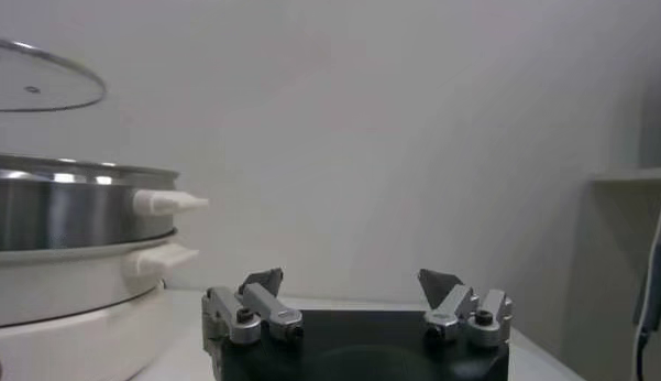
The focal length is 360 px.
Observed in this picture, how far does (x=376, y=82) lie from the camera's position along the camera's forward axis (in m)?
0.702

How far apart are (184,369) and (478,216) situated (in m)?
0.571

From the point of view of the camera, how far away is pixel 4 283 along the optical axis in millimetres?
277

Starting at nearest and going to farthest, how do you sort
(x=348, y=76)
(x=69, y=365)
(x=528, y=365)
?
1. (x=69, y=365)
2. (x=528, y=365)
3. (x=348, y=76)

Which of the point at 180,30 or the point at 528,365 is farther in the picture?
the point at 180,30

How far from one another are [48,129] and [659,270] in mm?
1061

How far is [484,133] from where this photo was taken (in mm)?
706

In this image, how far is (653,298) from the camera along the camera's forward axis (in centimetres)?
49.4

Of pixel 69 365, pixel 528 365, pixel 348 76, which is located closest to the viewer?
pixel 69 365

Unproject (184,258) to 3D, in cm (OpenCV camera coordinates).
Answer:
(-15.3, 7.1, 37.7)

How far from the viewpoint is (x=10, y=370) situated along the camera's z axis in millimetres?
279

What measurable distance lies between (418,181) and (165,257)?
491mm

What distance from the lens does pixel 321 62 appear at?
2.300 ft

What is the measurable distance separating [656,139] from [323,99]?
2.203 feet

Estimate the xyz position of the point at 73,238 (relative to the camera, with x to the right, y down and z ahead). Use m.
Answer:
(-0.215, 0.040, 0.301)

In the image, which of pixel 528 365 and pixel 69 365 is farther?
pixel 528 365

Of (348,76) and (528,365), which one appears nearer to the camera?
(528,365)

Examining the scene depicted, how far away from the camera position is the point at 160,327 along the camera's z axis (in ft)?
1.338

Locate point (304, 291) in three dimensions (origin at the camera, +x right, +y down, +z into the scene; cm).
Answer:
(-5.2, 19.7, 70.7)

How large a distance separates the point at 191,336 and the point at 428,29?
2.204 feet

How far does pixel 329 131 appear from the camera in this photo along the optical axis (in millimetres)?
704

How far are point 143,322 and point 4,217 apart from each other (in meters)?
0.159

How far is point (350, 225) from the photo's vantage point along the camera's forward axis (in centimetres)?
70.7
